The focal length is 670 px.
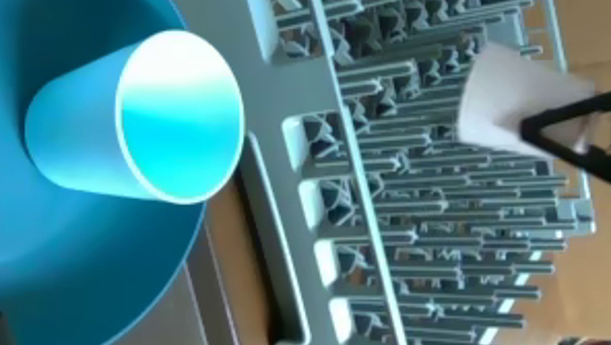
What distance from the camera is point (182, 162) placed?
0.324 metres

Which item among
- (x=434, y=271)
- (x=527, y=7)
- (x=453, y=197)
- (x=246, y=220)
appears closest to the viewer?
(x=246, y=220)

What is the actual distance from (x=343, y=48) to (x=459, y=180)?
231 mm

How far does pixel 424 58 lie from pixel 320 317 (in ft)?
0.961

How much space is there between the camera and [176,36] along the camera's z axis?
29.4 cm

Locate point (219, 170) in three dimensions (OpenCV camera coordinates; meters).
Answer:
(-0.040, -0.002, 0.318)

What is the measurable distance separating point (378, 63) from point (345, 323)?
21.8 centimetres

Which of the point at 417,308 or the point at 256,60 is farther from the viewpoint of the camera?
the point at 417,308

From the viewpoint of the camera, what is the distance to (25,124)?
32.3cm

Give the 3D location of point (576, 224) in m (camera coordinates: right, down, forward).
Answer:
(0.335, 0.063, 0.824)

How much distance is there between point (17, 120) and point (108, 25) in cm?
6.7

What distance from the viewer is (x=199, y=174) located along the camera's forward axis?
0.316 meters

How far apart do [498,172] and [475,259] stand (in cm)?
10.1

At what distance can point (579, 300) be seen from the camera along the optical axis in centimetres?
100.2

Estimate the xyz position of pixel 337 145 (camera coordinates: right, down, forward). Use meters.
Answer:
(0.020, -0.017, 0.403)

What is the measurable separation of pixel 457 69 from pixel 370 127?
7.84 inches

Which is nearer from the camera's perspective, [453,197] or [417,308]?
[417,308]

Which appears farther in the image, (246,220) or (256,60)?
(246,220)

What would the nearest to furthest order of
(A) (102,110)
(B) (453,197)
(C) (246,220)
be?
(A) (102,110), (C) (246,220), (B) (453,197)

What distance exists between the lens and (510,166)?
78.0cm

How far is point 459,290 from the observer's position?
689mm

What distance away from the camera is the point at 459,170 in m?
0.696

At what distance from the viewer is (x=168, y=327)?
39.9cm
